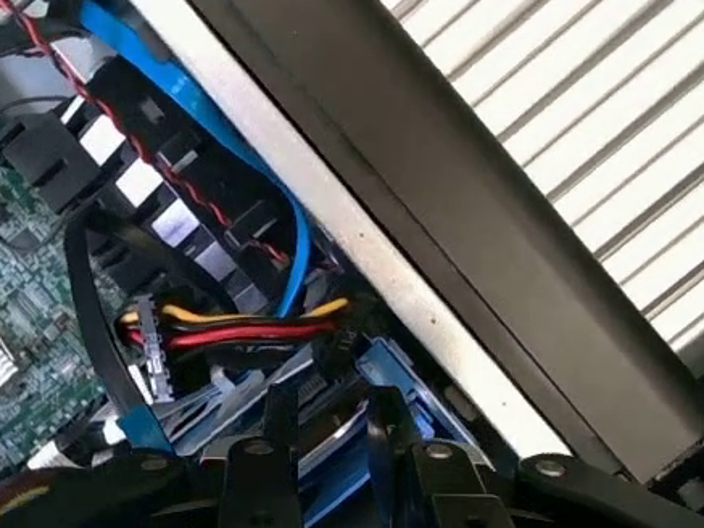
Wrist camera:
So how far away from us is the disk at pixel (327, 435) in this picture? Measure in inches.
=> 7.4 in
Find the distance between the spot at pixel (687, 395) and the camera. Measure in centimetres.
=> 17.4 cm
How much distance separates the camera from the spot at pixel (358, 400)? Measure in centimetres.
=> 18.6 cm
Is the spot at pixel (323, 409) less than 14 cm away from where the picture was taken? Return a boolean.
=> False
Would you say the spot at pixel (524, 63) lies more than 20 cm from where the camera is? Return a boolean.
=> True
